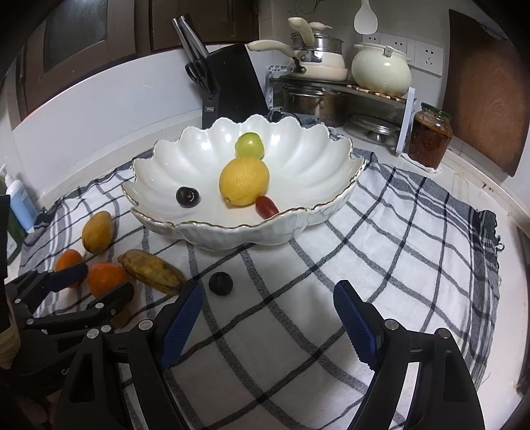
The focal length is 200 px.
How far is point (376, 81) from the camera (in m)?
0.333
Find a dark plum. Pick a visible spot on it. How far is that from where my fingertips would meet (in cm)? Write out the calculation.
Where the fingertips would meet: at (269, 283), depth ≈ 12.9 cm
Dark plum: at (221, 283), depth ≈ 16.5 cm
Ahead = object depth - fingertip depth = 16.5 - 12.9 = 3.6 cm
Right of the fingertips ≈ -4.0 cm
Down from the fingertips ≈ 1.1 cm
Distance = √(ahead² + right² + down²) = √(3.6² + (-4.0)² + 1.1²) = 5.5 cm
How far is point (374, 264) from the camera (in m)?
0.186
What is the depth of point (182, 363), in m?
0.122
